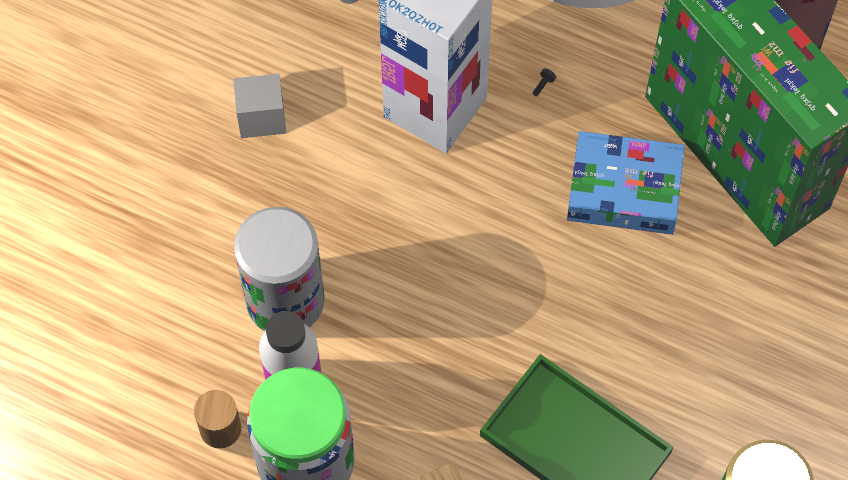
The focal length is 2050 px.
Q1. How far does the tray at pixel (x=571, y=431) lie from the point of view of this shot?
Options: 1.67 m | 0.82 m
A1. 1.67 m

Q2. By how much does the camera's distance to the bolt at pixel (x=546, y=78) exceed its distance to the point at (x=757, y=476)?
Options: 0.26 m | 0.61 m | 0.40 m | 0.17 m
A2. 0.26 m

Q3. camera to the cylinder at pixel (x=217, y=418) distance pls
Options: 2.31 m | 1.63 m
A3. 1.63 m

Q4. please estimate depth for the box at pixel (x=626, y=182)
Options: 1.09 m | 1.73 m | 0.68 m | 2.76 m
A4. 1.73 m

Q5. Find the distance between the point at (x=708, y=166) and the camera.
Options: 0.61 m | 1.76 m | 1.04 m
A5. 1.76 m

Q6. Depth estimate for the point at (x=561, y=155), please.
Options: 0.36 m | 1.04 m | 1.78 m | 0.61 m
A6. 1.78 m

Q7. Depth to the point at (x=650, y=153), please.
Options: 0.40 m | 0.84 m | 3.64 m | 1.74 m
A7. 1.74 m

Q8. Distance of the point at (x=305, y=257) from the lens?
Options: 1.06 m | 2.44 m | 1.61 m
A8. 1.61 m

